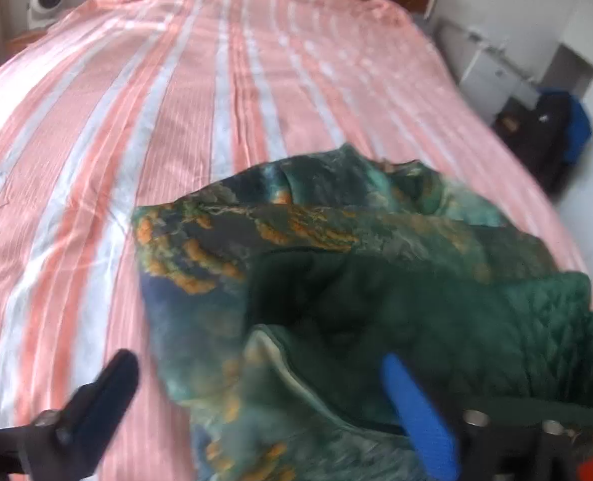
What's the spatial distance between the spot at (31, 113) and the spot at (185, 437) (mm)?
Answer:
It's about 510mm.
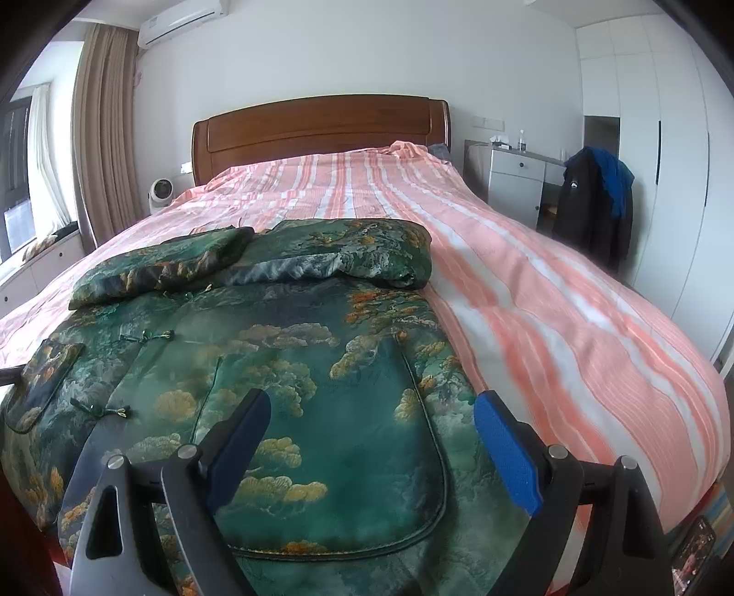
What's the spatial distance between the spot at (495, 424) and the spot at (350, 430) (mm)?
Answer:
It's about 81mm.
